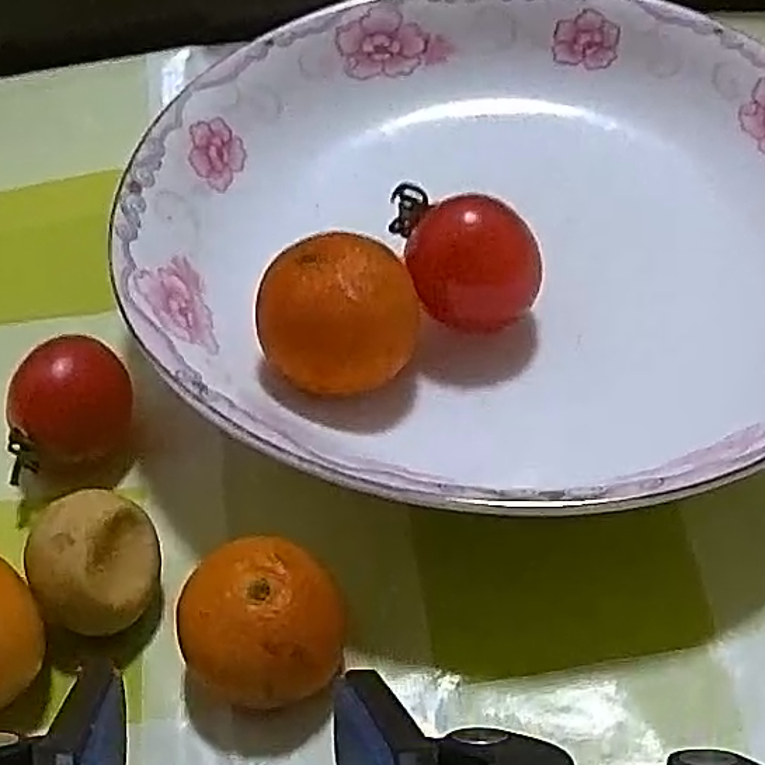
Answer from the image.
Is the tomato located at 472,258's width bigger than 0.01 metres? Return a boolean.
True
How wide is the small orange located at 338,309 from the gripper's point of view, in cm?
That'd be about 3.4 centimetres.
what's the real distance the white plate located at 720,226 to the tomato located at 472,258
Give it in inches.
Around 3.0 inches.
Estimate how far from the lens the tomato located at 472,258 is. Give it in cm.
It's about 21.4 centimetres away.
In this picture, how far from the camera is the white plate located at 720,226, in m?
Depth: 0.237 metres.
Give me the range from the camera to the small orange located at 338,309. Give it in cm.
20.8 centimetres from the camera.
